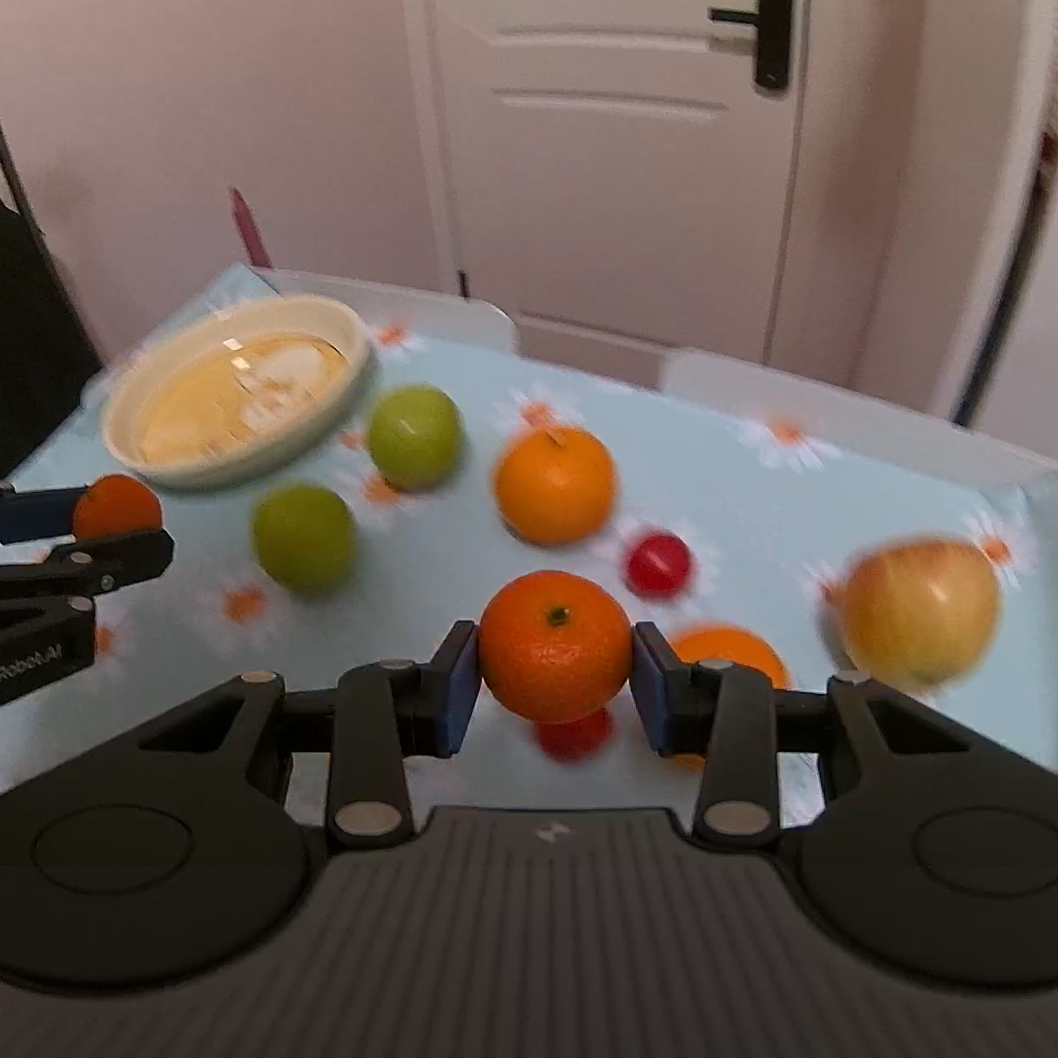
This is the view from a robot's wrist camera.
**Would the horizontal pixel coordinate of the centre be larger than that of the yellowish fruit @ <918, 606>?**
no

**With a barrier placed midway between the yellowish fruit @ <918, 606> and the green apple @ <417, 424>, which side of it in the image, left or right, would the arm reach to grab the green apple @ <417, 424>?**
left

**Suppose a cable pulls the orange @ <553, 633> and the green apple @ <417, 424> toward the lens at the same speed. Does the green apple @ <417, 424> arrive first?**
no

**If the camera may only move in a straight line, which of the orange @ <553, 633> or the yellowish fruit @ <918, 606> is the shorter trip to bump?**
the orange

